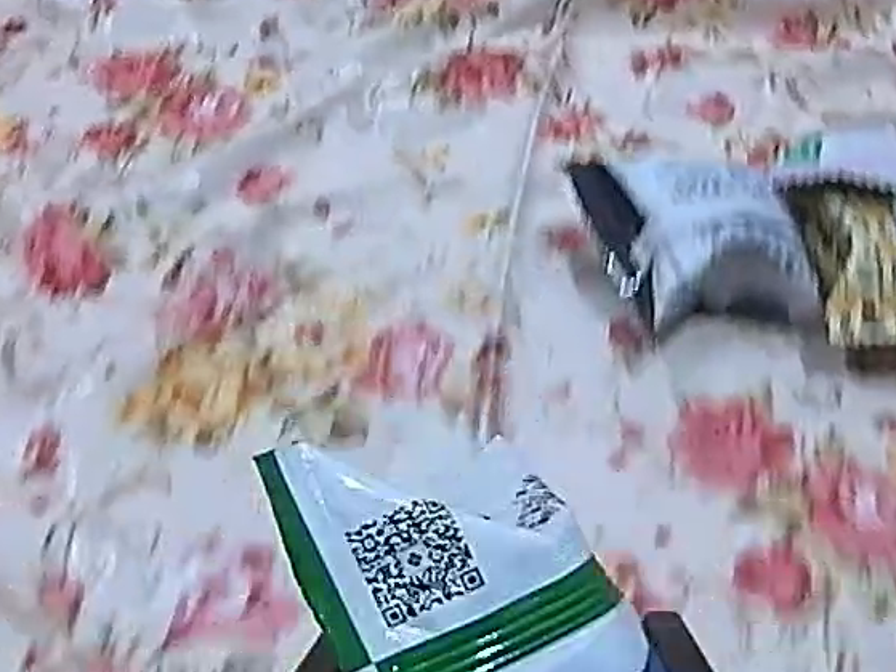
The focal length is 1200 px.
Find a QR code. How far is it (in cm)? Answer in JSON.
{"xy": [409, 552], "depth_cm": 13.3}
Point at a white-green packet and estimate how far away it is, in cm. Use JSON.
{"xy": [489, 653], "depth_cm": 12.8}
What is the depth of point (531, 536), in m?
0.136
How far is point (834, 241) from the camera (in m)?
0.276
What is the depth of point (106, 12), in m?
0.361
